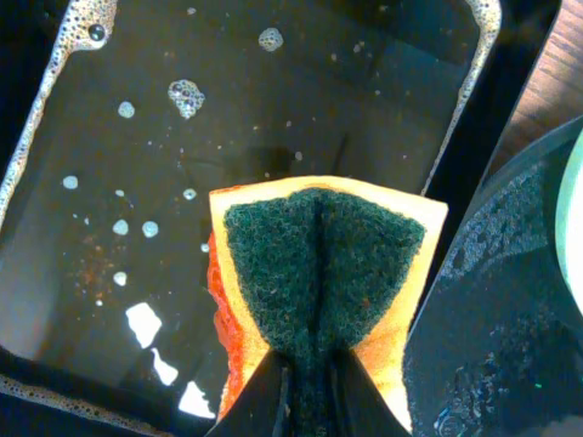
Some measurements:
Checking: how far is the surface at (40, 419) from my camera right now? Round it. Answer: 18 cm
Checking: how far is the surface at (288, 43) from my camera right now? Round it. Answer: 18 cm
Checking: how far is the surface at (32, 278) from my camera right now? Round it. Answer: 18 cm
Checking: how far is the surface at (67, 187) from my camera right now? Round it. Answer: 17 cm
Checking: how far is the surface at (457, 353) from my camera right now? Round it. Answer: 21 cm
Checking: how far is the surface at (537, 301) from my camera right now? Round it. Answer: 21 cm
